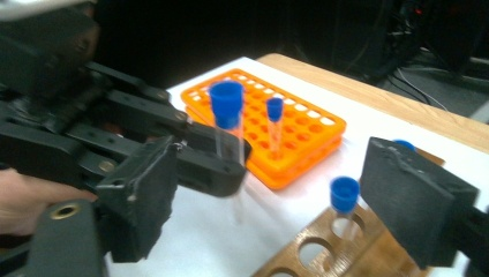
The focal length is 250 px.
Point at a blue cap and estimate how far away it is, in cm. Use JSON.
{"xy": [226, 90], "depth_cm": 10.9}
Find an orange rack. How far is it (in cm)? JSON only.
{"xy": [313, 128], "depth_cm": 31.4}
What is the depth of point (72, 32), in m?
0.128
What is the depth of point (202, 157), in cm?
13.0
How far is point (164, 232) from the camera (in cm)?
27.7
